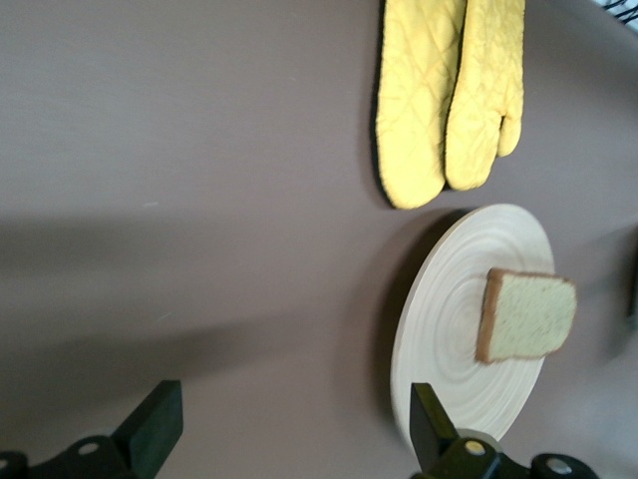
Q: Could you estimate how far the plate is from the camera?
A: 16.7 in
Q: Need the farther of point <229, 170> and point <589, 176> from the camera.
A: Point <589, 176>
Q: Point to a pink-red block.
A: This image doesn't seem to have a pink-red block in it.
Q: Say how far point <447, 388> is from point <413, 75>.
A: 13.1 in
